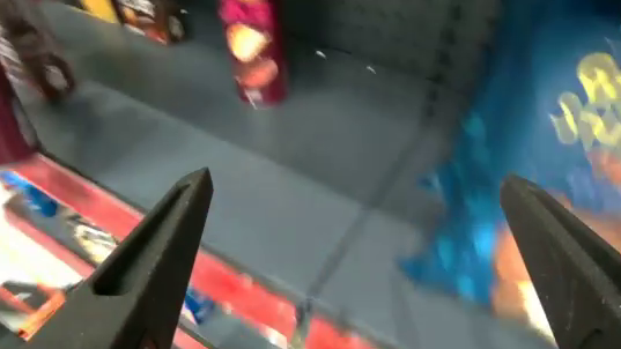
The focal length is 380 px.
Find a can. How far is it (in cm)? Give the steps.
Location: (252, 26)
Endpoints: (229, 48), (280, 40)
Apparent size = sqrt((280 - 229)**2 + (48 - 40)**2) = 52 px
True size ~ 6.1 cm
Distance = focal length * true size / apparent size = 380 * 6.1 / 52 = 44.6 cm
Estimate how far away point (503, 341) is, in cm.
29.5
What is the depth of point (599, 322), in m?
0.079
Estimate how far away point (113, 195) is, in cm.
39.1
